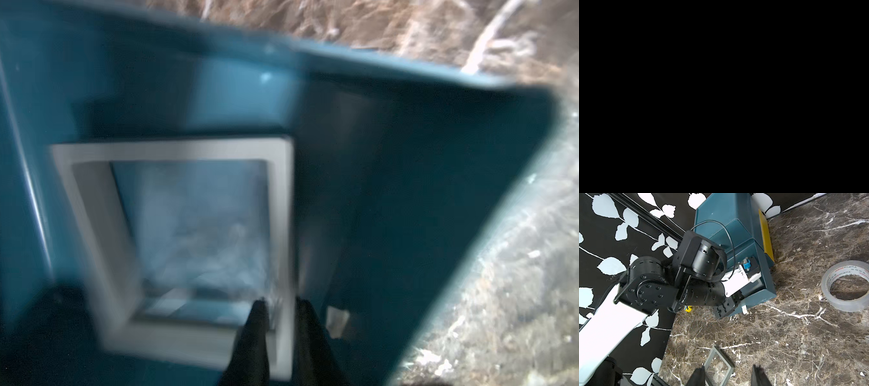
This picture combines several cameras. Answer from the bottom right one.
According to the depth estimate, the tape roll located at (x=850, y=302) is 0.298 m from the camera.
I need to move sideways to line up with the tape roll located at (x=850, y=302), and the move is 0.252 m to the right.
